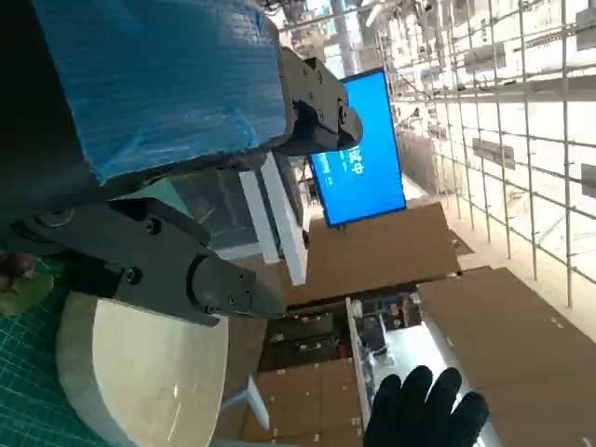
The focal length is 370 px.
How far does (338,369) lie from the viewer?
2.500 m

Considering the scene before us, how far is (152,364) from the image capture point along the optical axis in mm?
386

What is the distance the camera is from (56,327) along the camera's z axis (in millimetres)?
275

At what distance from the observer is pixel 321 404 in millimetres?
2200

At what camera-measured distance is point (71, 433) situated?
0.885 ft

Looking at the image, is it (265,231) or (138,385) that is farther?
(265,231)

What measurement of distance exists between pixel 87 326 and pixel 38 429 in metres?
0.070

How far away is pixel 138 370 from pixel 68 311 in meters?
0.112

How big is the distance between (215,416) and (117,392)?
0.406 feet

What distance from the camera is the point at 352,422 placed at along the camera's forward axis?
202.7cm

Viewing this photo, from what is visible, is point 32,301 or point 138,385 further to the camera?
point 138,385

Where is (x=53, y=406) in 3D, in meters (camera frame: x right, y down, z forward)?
(-0.175, 0.130, 0.259)

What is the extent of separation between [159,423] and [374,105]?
128.5cm

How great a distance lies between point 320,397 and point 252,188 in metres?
1.524

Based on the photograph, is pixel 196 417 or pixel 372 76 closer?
pixel 196 417

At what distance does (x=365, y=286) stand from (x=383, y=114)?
2368mm

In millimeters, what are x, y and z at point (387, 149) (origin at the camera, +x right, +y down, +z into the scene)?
(361, -303, 1447)

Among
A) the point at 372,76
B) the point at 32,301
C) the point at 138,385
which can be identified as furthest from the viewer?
the point at 372,76

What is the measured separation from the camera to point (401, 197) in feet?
5.014

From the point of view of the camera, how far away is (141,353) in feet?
1.213

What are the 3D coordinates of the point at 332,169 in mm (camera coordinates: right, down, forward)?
(147, -231, 1487)

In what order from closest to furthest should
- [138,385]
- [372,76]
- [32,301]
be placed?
1. [32,301]
2. [138,385]
3. [372,76]

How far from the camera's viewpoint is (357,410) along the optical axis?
2.106 metres
